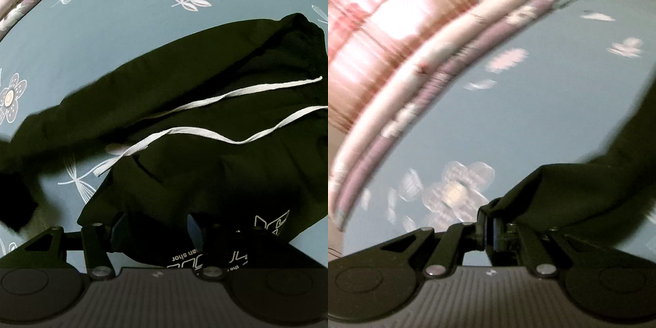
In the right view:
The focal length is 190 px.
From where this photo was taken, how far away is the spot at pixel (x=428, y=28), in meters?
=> The spot at pixel (x=428, y=28) lies at roughly 1.606 m from the camera.
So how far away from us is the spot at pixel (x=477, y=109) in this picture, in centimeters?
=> Relative to the camera, the spot at pixel (x=477, y=109) sits at a depth of 47.5 cm.
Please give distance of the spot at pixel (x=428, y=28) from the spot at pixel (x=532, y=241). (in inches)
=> The real-world distance between the spot at pixel (x=428, y=28) and the spot at pixel (x=532, y=241) is approximately 89.6 in.
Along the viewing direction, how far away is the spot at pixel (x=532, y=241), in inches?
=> The depth of the spot at pixel (x=532, y=241) is 3.2 in.
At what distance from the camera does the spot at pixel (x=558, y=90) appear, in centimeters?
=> From where the picture was taken, the spot at pixel (x=558, y=90) is about 34.7 cm away.
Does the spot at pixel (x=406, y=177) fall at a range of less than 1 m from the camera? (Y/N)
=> Y.
